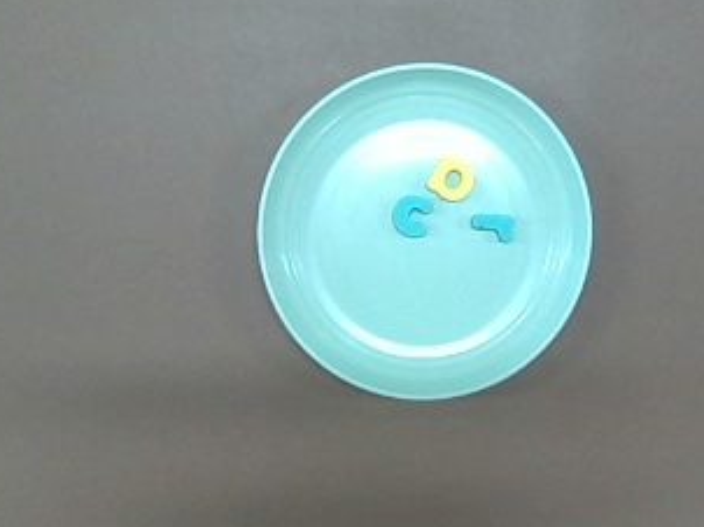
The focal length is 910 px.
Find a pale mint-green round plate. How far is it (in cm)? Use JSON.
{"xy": [427, 201], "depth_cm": 54.4}
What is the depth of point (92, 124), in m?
0.541
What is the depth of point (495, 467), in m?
0.587
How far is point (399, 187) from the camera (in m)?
0.545
